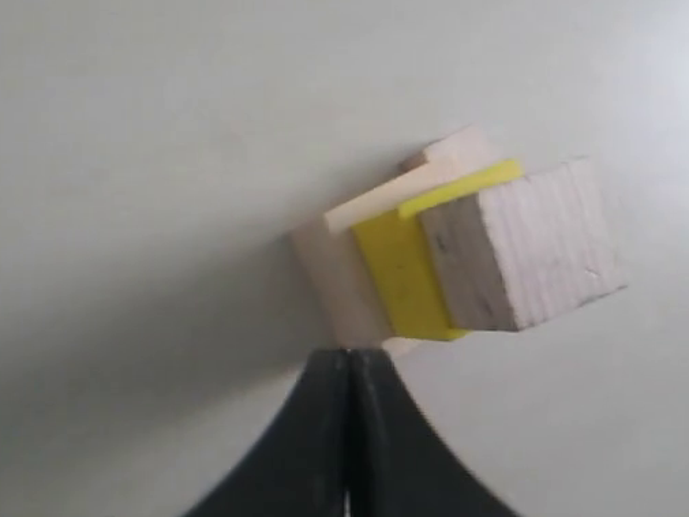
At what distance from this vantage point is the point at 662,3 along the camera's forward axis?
0.492m

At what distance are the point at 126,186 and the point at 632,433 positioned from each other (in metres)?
0.362

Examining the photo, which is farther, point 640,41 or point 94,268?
point 640,41

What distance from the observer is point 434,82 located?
0.434 m

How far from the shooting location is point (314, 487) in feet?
0.250

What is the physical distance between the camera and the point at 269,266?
39.3 centimetres

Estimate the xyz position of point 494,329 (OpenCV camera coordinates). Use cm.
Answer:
(5.3, 2.5, 23.9)

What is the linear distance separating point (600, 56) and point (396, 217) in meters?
0.285

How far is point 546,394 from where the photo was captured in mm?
443

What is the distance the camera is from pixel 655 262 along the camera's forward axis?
476 mm

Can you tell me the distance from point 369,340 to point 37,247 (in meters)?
0.181

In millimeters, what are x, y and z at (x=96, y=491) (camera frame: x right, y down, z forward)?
(-128, 120, 357)

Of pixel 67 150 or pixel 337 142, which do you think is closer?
pixel 67 150

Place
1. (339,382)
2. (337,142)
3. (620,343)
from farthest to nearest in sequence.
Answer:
(620,343), (337,142), (339,382)

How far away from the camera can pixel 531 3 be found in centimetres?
45.9

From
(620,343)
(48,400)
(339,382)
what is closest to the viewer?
(339,382)

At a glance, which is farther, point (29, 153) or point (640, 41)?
point (640, 41)

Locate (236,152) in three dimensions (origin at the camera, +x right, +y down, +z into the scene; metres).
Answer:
(-0.063, -0.063, 0.392)

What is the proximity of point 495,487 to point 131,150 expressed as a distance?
11.75 inches

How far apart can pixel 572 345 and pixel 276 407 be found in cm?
20.2

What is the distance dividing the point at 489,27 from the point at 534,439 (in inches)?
10.75

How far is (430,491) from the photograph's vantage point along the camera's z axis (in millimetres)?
76

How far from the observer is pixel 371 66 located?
1.384 feet
